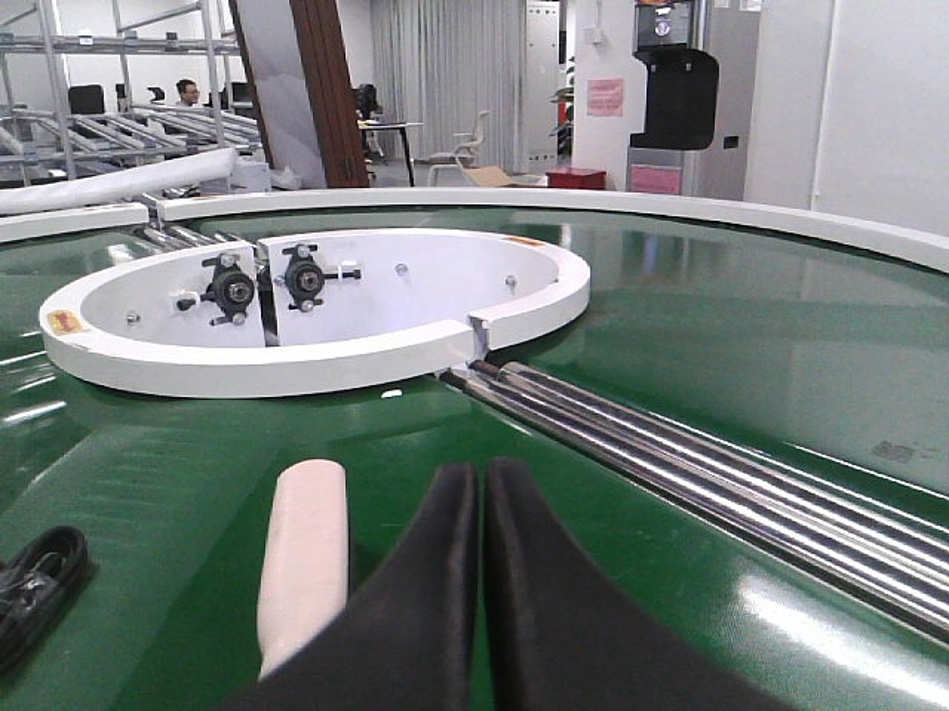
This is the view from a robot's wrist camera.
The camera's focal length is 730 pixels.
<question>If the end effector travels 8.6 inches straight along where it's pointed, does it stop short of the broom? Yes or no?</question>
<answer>no</answer>
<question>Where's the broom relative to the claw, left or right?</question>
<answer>left</answer>
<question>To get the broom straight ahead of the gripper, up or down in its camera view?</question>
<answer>down</answer>
